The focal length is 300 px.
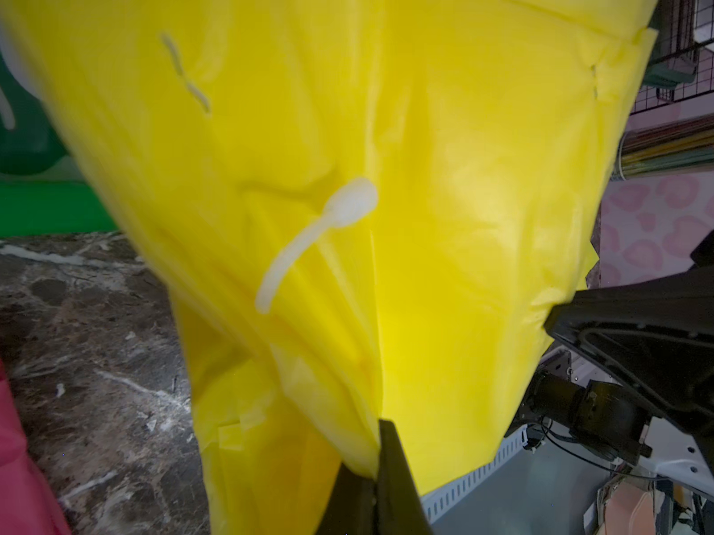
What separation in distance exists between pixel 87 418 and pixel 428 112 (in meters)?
0.28

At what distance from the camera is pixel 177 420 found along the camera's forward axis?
0.809 ft

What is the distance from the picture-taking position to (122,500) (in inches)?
9.26

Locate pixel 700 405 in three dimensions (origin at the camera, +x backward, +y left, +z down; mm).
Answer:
(-111, -138, 52)

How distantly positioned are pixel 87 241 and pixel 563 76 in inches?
10.72

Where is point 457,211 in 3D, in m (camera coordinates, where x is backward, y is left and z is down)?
(-0.086, -0.030, -0.015)

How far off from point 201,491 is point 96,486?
2.80 inches

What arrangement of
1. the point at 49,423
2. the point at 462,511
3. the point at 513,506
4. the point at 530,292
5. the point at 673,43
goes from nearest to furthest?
the point at 530,292 → the point at 49,423 → the point at 673,43 → the point at 462,511 → the point at 513,506

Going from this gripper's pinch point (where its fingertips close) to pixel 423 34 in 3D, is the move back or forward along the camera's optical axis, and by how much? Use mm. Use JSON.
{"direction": "back", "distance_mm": 25}

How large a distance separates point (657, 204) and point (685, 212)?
42mm

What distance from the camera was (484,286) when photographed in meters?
0.10

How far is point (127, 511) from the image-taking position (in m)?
0.24

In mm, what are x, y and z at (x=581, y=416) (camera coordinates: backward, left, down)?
(-405, -319, 198)

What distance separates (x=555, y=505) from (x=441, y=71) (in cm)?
80.1

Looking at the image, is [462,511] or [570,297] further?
[462,511]

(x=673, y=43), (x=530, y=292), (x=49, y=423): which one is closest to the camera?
(x=530, y=292)

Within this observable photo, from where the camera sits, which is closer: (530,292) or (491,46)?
(491,46)

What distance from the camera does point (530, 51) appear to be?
7.9cm

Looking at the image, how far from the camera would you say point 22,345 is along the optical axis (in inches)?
7.93

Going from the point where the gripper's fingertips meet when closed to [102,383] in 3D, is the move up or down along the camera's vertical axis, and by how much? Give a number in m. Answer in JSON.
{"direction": "down", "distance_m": 0.026}

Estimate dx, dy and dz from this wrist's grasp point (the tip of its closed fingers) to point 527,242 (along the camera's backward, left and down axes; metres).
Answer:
(-0.007, -0.054, -0.058)

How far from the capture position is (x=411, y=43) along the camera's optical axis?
0.07 meters

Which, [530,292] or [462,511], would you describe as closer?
[530,292]

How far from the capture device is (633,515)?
615 millimetres

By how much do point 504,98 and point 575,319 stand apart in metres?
0.09

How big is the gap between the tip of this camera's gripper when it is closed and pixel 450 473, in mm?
63

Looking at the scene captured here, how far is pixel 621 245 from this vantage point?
0.60 m
